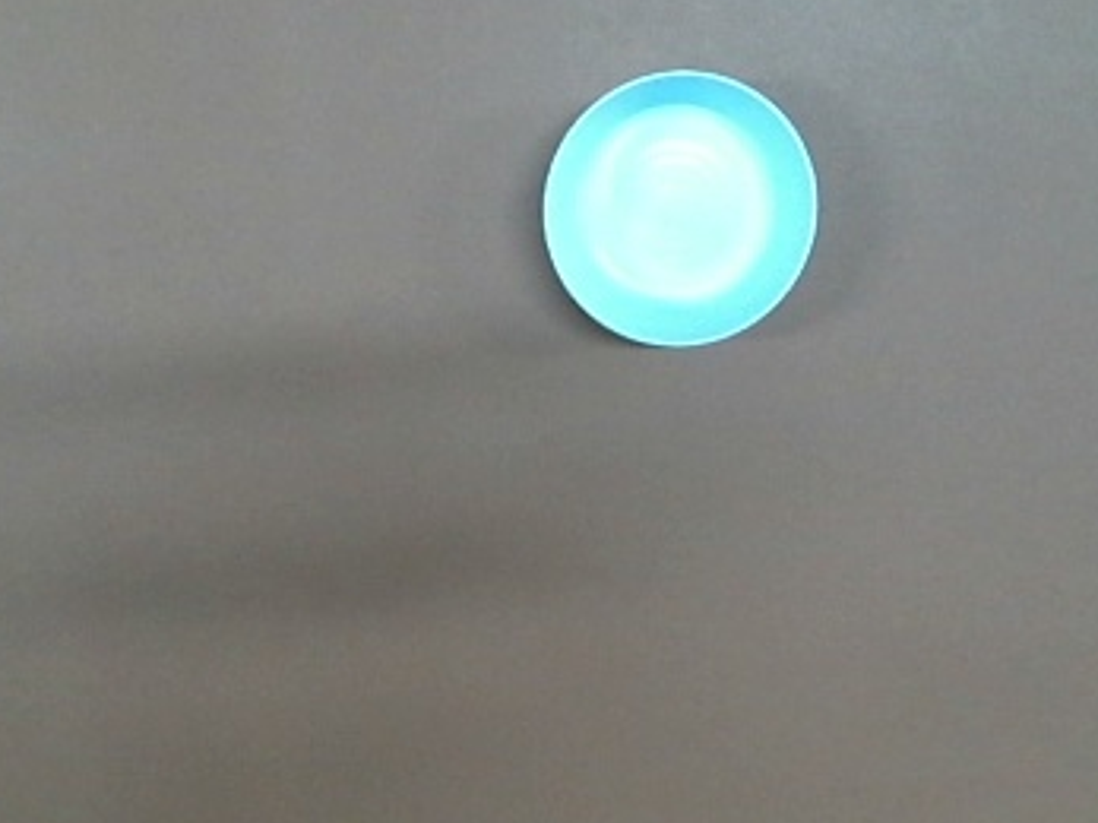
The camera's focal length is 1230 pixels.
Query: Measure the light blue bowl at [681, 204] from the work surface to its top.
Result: Roughly 25 mm.
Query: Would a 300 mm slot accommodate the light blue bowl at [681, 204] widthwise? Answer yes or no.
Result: Yes.
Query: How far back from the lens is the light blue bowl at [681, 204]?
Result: Roughly 568 mm.
